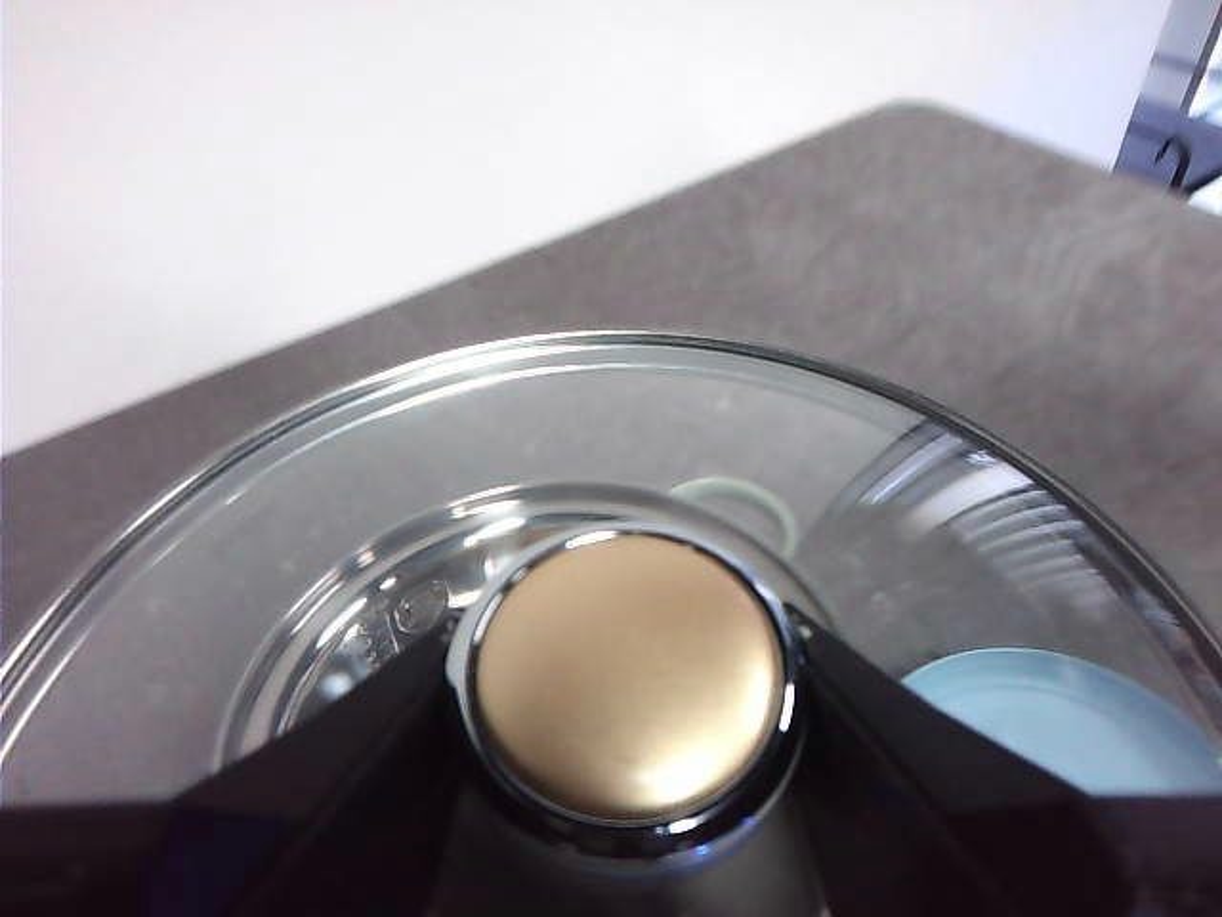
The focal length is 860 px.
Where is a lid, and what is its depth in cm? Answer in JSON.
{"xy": [375, 516], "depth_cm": 18.5}
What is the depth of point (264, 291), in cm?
70.9
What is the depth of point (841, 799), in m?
0.108
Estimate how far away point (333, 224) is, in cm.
71.1
